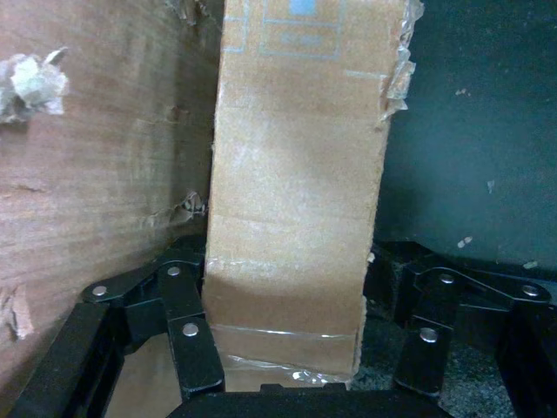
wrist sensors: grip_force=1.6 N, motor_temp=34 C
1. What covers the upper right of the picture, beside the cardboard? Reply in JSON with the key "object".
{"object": "dark green surface"}
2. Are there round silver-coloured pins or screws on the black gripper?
Yes, there are several.
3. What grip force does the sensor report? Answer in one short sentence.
The grip force is 1.6 N.
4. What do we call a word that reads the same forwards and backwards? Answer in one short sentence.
A word that reads the same in both directions is called a palindrome.
5. Pick the nearer of the spot at pixel (314, 340) and the spot at pixel (448, 131). Answer in a sentence.
That would be the spot at pixel (314, 340).
6. What's the camera's distance to the box located at (296, 191) in mm? No need to be exact. Tell me briefly.
Depth: 120 millimeters.
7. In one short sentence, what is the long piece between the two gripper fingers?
A long piece of brown cardboard is between the two black gripper fingers.
